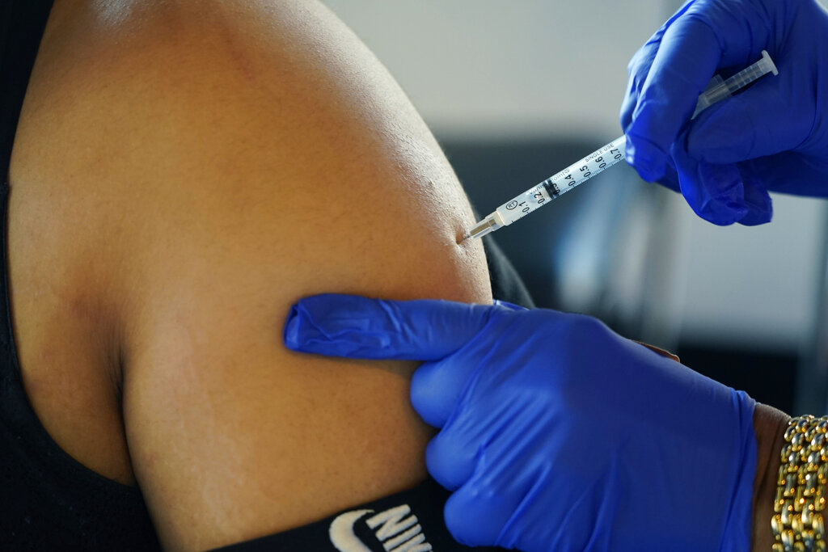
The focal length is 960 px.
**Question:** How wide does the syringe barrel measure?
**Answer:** Roughly 0.6 cm

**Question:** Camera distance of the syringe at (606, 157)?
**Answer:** Roughly 30.0 cm

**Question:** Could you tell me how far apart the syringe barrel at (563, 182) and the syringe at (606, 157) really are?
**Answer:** Roughly 1.5 cm

